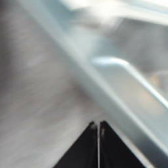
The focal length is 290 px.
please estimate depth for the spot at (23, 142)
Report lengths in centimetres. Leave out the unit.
18.1

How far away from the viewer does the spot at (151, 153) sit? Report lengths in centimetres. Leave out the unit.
17.0

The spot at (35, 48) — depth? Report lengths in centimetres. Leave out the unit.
20.6

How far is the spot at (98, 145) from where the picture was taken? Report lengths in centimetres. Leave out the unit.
10.0

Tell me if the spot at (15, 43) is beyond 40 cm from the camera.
No.

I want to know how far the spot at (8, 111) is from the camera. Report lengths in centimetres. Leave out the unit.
17.8

